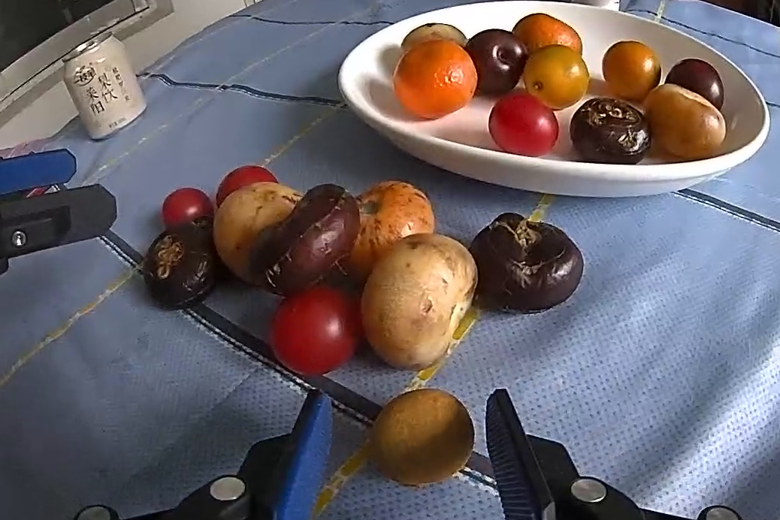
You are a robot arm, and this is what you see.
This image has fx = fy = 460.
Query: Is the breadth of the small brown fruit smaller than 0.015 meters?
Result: No
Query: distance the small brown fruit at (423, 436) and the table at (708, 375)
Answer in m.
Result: ~0.103 meters
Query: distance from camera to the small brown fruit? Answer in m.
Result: ~0.117 meters
